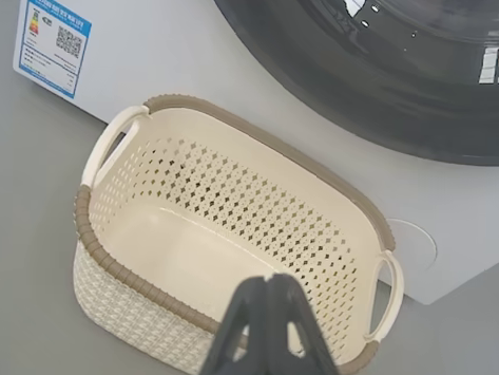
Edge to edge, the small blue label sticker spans 6.6 cm.
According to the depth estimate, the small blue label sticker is 49.0 cm from the camera.
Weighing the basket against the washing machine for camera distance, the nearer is the washing machine.
